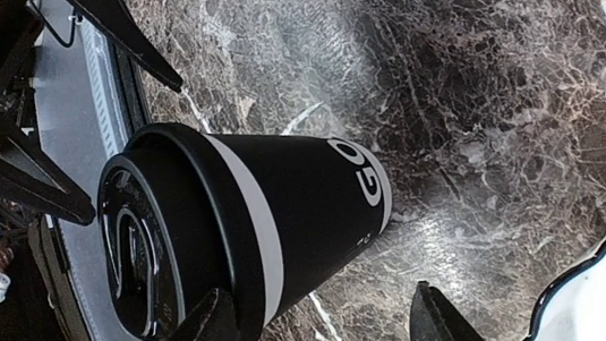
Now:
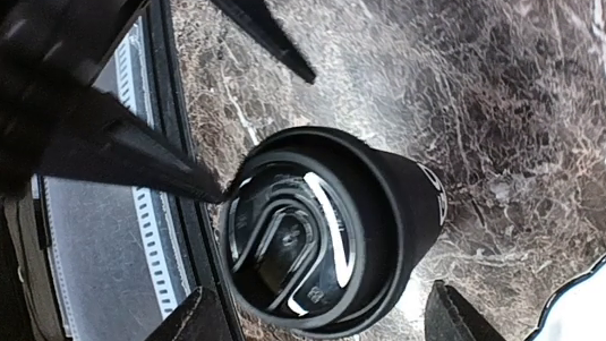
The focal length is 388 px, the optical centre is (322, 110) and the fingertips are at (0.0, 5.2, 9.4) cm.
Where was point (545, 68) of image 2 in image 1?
out of view
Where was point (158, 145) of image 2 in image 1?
[32, 162]
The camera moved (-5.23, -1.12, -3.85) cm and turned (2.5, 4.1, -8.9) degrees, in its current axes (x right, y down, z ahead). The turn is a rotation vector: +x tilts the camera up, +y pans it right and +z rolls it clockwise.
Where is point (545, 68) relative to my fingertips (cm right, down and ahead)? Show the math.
In image 1: out of view, so can't triangulate
Estimated depth: about 19.9 cm
Right of the camera: about 12.9 cm
Down from the camera: about -2.4 cm
Offset = (right, down, depth) - fingertips = (12.9, -2.4, 19.9) - (0.0, 5.2, 9.4) = (12.9, -7.6, 10.5) cm
Between the fingers? no
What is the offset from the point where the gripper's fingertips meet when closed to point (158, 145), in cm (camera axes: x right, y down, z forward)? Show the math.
In image 1: (32, 162)
Lens distortion: too large to triangulate
Estimated depth: about 14.4 cm
Right of the camera: about -6.5 cm
Down from the camera: about 1.4 cm
Offset = (right, down, depth) - fingertips = (-6.5, 1.4, 14.4) - (0.0, 5.2, 9.4) = (-6.5, -3.8, 5.0) cm
Between the fingers? no
